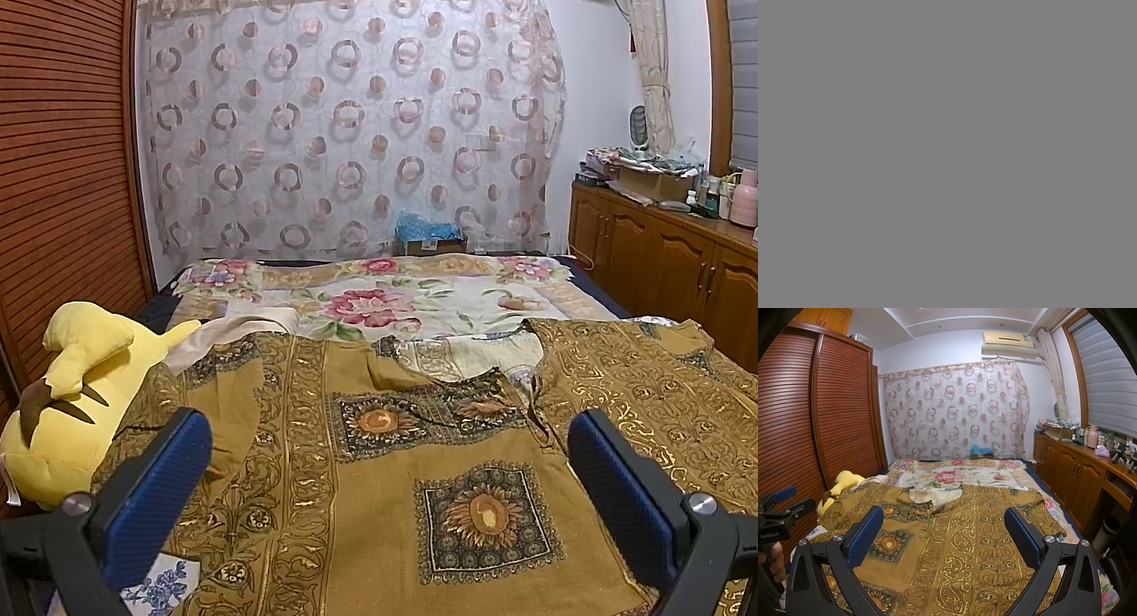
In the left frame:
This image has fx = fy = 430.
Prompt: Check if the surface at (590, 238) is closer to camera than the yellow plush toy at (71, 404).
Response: no

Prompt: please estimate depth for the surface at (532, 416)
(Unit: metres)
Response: 0.36 metres

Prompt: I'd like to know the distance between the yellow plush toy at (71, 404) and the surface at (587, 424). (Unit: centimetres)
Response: 63 centimetres

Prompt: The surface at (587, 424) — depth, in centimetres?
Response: 10 centimetres

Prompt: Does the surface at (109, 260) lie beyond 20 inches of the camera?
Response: yes

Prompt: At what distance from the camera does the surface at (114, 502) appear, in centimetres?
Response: 7 centimetres

